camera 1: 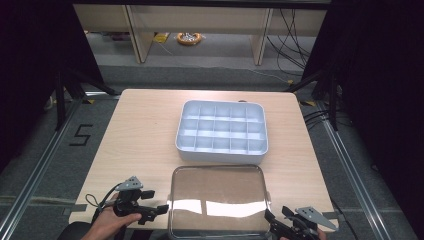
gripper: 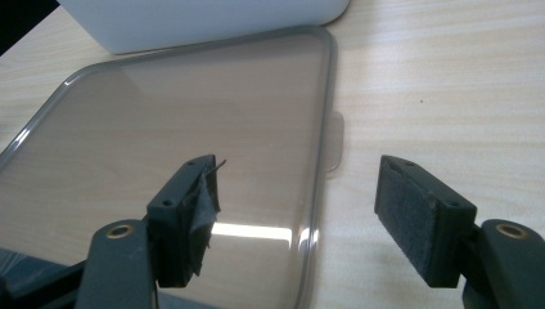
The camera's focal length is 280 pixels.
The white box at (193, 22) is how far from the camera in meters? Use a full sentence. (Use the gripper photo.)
The range from the camera to the white box at (193, 22) is 0.271 m.
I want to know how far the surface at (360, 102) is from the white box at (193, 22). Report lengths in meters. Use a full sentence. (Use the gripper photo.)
The Euclidean distance from the surface at (360, 102) to the white box at (193, 22) measures 0.186 m.
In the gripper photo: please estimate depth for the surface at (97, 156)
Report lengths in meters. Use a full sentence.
From the look of it, the surface at (97, 156) is 0.235 m from the camera.
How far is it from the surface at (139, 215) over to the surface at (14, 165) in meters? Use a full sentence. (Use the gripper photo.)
The real-world distance between the surface at (139, 215) and the surface at (14, 165) is approximately 0.180 m.
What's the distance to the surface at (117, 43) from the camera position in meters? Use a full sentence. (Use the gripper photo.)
Looking through the camera, the surface at (117, 43) is about 0.314 m away.
